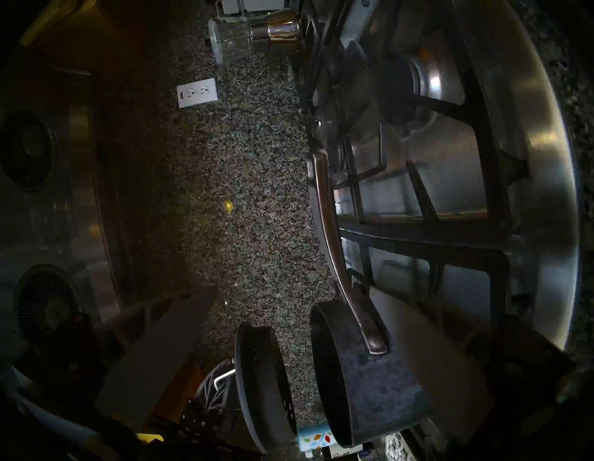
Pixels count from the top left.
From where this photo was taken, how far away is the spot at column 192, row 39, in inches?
Depth: 22.7 in.

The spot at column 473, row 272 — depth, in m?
0.139 m, roughly.

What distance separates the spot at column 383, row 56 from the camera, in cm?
19.5 cm or so.

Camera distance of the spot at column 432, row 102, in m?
I'd say 0.150 m.

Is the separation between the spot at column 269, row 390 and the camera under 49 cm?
yes

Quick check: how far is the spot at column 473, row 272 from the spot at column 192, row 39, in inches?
It's about 33.6 in.

